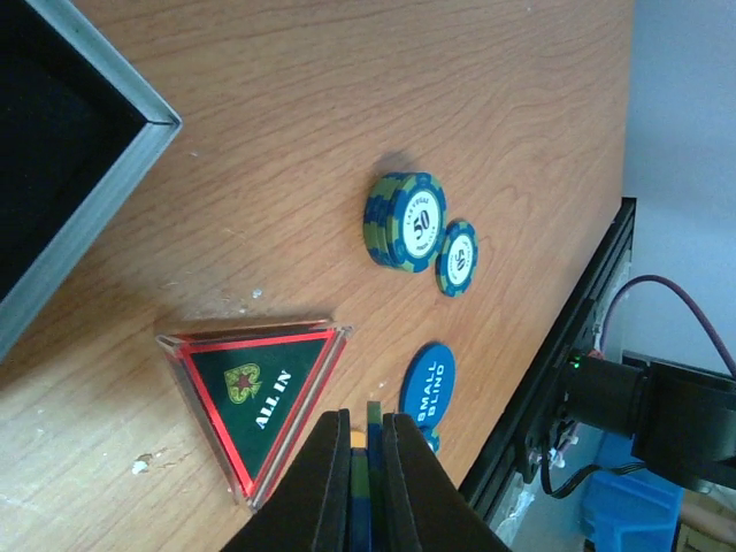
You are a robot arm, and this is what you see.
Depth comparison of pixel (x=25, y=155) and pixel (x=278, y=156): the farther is pixel (x=278, y=156).
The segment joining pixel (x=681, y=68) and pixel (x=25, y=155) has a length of 619 mm.
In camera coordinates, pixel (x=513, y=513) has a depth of 379 mm.
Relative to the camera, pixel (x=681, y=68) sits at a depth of 490 mm.
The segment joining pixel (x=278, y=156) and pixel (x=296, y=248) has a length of 30 mm.
